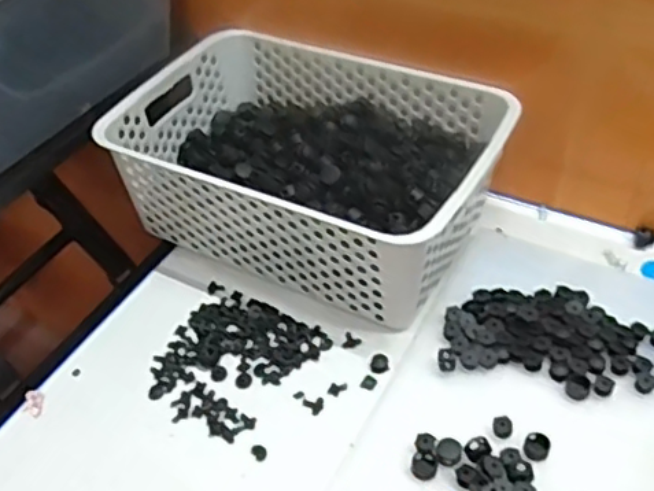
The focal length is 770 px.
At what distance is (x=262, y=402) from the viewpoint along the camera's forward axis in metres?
0.566

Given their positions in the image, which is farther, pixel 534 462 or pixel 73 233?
pixel 73 233

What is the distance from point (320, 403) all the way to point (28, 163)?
0.306 meters

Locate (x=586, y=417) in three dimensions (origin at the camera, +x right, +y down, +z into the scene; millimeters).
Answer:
(177, 118, 531)

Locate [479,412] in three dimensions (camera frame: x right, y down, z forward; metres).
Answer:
(0.106, 0.116, 0.538)

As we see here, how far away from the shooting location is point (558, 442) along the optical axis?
20.34 inches

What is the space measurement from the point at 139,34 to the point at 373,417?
426mm

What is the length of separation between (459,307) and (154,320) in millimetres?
245

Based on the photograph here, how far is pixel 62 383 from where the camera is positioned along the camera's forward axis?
23.15 inches

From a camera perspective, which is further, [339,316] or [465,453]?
[339,316]

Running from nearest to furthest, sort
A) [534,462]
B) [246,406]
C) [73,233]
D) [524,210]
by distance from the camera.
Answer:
1. [534,462]
2. [246,406]
3. [524,210]
4. [73,233]

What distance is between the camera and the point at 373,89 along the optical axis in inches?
27.59

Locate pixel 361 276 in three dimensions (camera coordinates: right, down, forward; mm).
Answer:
(25, 23, 572)

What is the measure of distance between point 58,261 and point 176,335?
3.245 ft

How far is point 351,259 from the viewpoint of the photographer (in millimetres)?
564

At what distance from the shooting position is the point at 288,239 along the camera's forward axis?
593mm

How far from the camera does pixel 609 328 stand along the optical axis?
574 mm

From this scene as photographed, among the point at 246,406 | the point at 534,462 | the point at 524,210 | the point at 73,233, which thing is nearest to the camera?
the point at 534,462

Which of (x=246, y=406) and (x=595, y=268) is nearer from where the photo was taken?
(x=246, y=406)

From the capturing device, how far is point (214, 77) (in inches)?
29.40

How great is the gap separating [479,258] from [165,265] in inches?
10.70

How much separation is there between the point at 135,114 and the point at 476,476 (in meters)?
0.412

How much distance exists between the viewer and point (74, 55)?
666 millimetres
